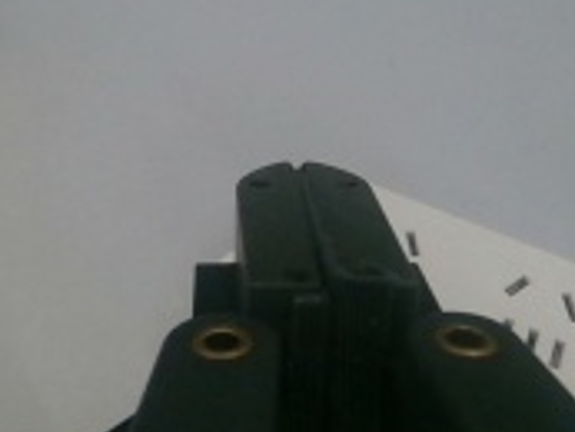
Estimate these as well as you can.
Q: How far is the spot at pixel 410,230 located from the spot at pixel 38,413? Answer in cm.
A: 11.3 centimetres
Q: Does the spot at pixel 264,227 sit beyond the 3.9 centimetres mark from the camera? Reply YES or NO.
A: YES
Q: What's the depth of the spot at pixel 137,101 in this frame? Answer in cm.
A: 26.0 centimetres
Q: What's the z-distance of the spot at pixel 81,151 from the camera? Answer in cm.
A: 24.4 centimetres
Q: Which has the larger distance to the camera, the spot at pixel 38,413 or the spot at pixel 430,71?
A: the spot at pixel 430,71
Q: What's the distance to the spot at pixel 127,167 from the camera position? Answer in cm.
A: 24.3 centimetres
Q: Give the depth of the spot at pixel 410,230 relative to the camera. Answer in cm.
A: 20.0 centimetres
